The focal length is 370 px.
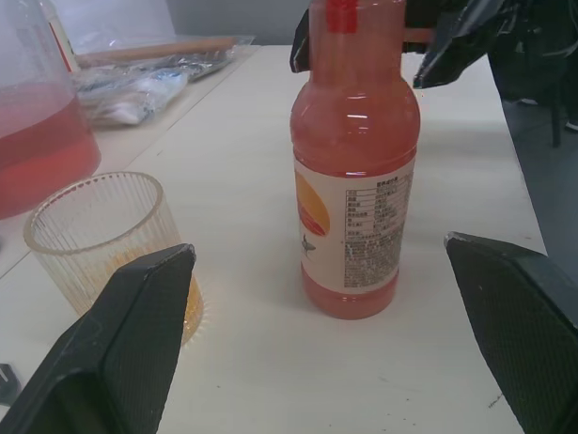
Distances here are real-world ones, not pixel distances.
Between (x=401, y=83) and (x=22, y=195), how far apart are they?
349mm

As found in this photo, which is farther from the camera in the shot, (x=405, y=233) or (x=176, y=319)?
(x=405, y=233)

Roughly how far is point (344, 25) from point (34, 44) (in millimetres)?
305

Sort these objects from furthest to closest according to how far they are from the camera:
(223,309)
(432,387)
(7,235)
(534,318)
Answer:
(7,235) > (223,309) > (432,387) > (534,318)

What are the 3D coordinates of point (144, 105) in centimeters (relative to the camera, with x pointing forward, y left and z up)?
(45.7, 18.0, 13.8)

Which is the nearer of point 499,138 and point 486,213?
point 486,213

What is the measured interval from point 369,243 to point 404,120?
0.066 meters

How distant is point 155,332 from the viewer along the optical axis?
0.236ft

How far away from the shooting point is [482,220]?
0.910 feet

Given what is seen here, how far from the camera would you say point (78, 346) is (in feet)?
0.191

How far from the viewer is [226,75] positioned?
0.591 m

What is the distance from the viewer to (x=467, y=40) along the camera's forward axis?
14.8 centimetres

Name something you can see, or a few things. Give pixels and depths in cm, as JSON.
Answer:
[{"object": "bottle", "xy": [354, 178], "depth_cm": 17.3}]

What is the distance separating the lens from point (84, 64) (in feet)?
2.124

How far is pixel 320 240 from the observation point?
0.656ft

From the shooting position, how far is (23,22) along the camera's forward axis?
11.94 inches

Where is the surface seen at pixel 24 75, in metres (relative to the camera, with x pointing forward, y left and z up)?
(0.312, 0.226, 0.121)

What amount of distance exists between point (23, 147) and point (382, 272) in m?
0.326
